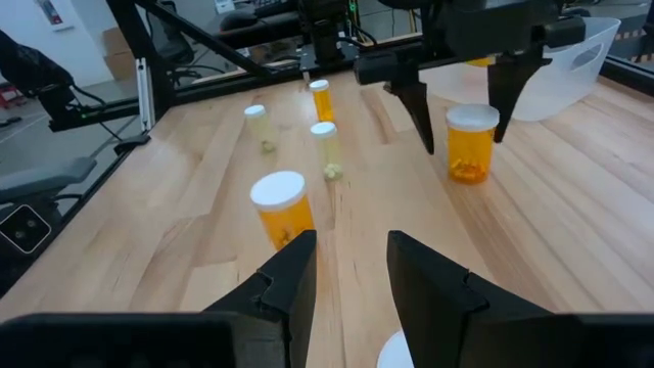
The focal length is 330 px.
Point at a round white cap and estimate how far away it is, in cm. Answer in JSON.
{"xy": [278, 190], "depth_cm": 26.0}
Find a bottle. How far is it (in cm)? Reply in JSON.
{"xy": [323, 131], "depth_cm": 34.0}
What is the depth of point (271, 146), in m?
0.461
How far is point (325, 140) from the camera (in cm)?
34.1
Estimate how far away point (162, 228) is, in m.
0.363
